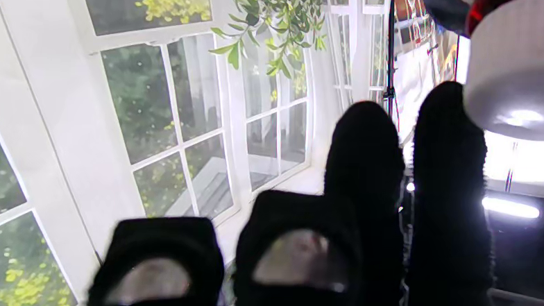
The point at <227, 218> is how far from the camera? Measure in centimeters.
79.0 centimeters.
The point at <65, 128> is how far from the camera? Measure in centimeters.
49.9 centimeters.
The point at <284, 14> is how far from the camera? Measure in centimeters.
79.4 centimeters.
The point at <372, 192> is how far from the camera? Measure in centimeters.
9.2 centimeters.
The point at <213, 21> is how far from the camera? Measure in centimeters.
63.7 centimeters.
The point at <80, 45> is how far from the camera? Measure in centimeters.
48.8 centimeters.
